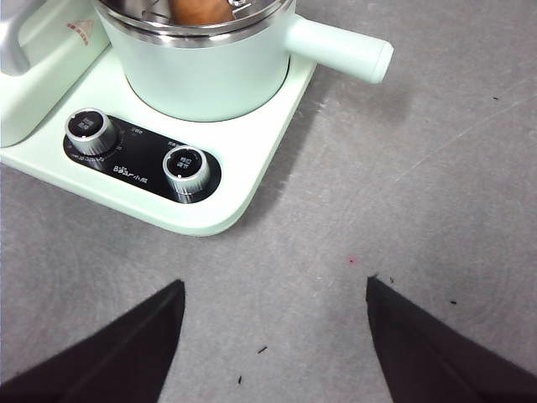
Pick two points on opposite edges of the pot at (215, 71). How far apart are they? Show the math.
Actual size ≈ 20.6 cm
Opposite edges: (120, 60), (389, 60)
Apparent size = 389 - 120 = 269 px
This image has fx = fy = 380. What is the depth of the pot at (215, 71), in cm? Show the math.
Depth = focal length · actual size / apparent size = 380 · 20.6 / 269 = 29.1 cm
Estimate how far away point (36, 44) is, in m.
0.31
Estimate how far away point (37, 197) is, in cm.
34.8
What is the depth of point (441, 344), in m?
0.08
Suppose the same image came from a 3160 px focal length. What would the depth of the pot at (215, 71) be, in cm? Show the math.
Depth = focal length · actual size / apparent size = 3160 · 20.6 / 269 = 242.0 cm
